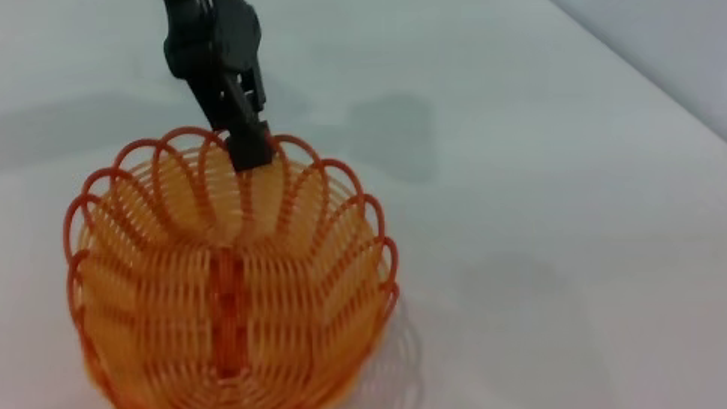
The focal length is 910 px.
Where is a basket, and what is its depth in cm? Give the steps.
Position in the image: (233, 295)
Edges: (68, 289), (397, 289)
Size in the image = 397 - 68 = 329 px
Real size ≈ 15.1 cm
Depth = focal length × real size / size in the image = 910 × 15.1 / 329 = 41.8 cm
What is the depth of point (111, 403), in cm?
35.9
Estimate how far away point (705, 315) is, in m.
0.46
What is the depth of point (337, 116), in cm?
59.5
